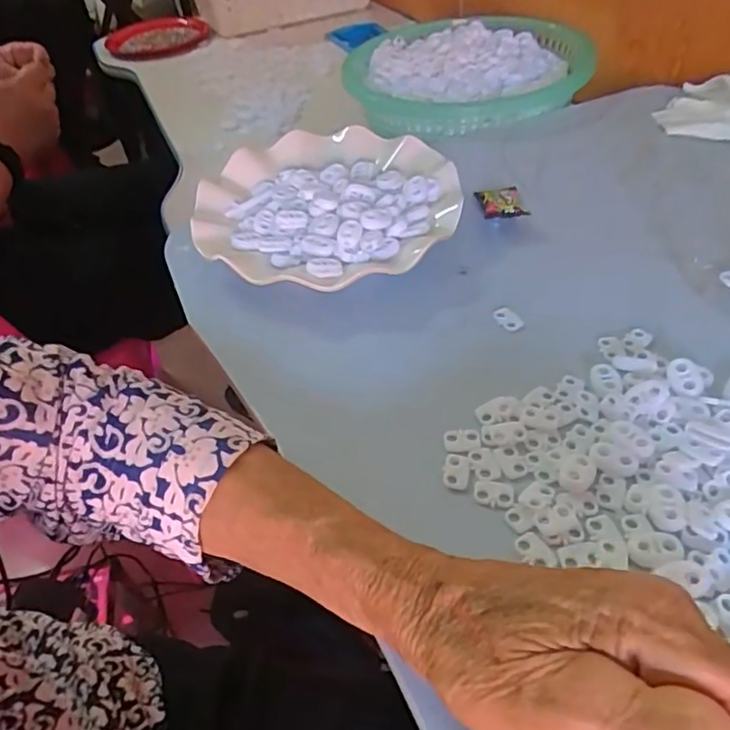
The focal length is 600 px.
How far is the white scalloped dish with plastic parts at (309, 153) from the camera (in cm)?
42.6
